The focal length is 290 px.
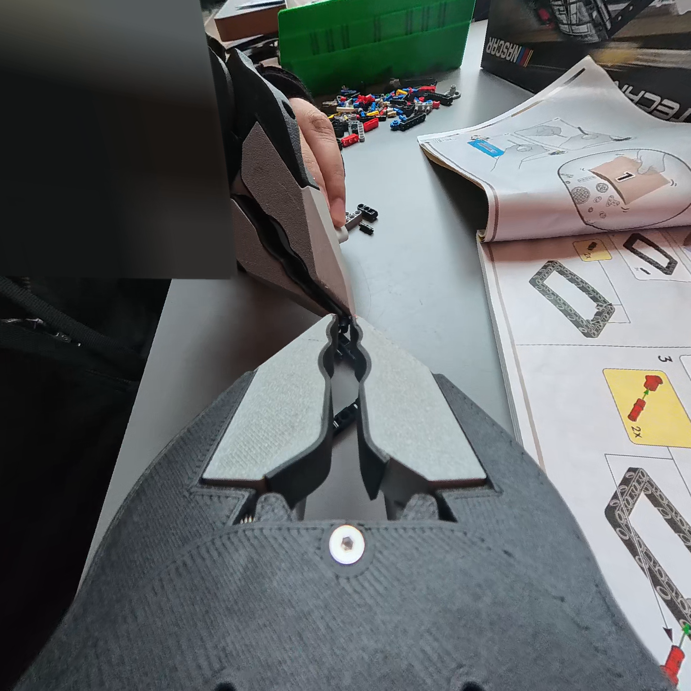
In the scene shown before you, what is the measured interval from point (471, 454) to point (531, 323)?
0.16 metres

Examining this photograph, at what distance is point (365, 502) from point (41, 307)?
264mm

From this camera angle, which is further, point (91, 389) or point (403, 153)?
point (403, 153)

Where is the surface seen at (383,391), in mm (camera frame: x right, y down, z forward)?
(12, 14, 89)

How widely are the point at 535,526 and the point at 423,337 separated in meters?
0.15

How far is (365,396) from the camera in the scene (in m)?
0.09

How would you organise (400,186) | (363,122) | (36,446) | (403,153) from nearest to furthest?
(36,446) → (400,186) → (403,153) → (363,122)

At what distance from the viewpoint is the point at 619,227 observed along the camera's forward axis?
0.21 meters

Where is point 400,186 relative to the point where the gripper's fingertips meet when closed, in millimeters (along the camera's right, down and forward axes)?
(59, -155, 155)

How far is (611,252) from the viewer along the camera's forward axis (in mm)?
212

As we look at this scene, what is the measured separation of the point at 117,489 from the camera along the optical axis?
0.578 feet

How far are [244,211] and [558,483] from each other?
0.21 meters

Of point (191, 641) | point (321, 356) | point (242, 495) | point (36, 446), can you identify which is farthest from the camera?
point (36, 446)

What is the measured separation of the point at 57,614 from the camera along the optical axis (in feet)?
0.78

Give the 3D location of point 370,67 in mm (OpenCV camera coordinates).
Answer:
(39, -437, 455)

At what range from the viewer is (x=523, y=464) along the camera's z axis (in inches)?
2.67

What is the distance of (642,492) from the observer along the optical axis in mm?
134

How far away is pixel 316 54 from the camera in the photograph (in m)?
0.43

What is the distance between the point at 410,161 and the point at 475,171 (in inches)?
4.42

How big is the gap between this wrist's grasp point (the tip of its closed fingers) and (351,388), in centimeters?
5.7

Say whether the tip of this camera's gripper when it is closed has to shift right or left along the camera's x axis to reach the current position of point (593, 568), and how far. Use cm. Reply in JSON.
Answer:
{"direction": "right", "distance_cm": 4.4}

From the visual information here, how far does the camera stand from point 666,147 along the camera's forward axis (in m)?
0.21

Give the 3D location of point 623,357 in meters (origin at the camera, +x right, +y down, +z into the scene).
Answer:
(0.163, 0.007, 0.170)

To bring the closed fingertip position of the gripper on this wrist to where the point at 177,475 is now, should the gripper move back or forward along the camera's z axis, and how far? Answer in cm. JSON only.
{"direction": "back", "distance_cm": 8.8}

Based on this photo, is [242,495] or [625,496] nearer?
[242,495]

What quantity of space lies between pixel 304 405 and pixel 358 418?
0.02m
